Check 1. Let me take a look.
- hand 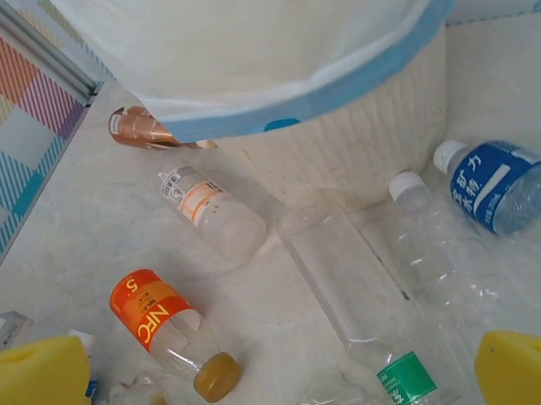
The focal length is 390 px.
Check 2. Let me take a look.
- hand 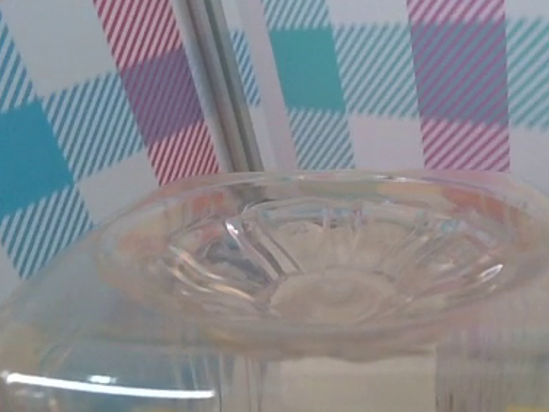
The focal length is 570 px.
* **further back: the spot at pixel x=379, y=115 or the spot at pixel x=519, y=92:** The spot at pixel x=379, y=115
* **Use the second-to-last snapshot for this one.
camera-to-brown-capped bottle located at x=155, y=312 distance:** 367 mm
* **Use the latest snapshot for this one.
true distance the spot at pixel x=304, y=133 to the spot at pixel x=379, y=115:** 110 mm
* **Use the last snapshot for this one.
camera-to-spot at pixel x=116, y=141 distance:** 614 mm
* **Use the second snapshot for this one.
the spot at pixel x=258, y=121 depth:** 695 mm
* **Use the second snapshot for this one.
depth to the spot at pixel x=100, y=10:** 579 mm
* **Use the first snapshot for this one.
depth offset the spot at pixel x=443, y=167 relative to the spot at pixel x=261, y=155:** 46 mm
